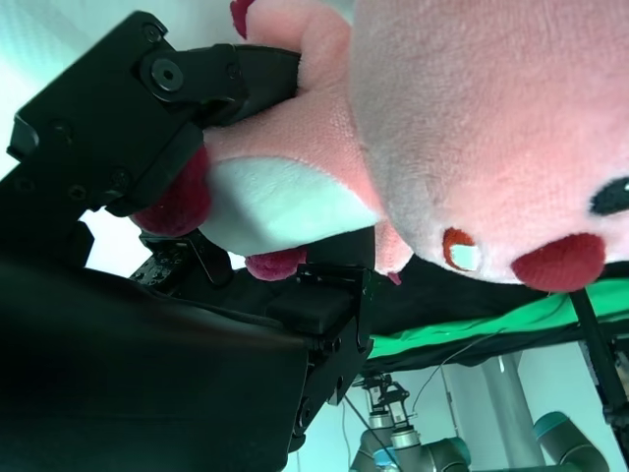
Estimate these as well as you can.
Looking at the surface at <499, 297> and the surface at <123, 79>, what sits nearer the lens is the surface at <123, 79>.
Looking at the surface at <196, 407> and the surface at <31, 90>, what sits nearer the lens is the surface at <196, 407>.
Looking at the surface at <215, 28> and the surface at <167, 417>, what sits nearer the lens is the surface at <167, 417>.
